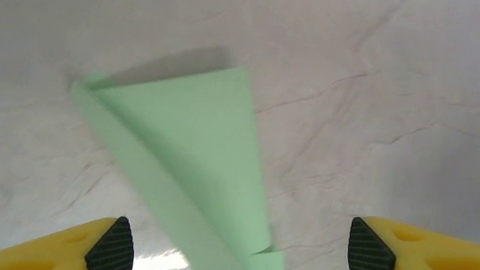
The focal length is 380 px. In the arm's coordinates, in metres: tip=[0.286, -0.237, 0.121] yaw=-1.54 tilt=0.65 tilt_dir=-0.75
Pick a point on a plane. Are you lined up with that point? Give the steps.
Plane: at (193, 149)
Where the gripper would land if it went straight down: (138, 165)
Error right in the picture ≈ 0.028 m
Error up in the picture ≈ 0.005 m
Picture right, in the arm's axes = (cos(yaw), sin(yaw)) = (cos(-1.54), sin(-1.54)) = (0.031, -1.000)
Picture up, in the arm's axes = (-sin(yaw), cos(yaw)) = (1.000, 0.031)
Move = error right × picture right + error up × picture up = 0.028 × (0.031, -1.000) + 0.005 × (1.000, 0.031) = (0.006, -0.028) m
Target = tip + move = (0.286, -0.237) + (0.006, -0.028) = (0.292, -0.265) m
Distance to move = √(0.006² + (-0.028)²) = 0.029 m
Lined up (within 0.02 m)? 0.029 ≥ 0.02, so no
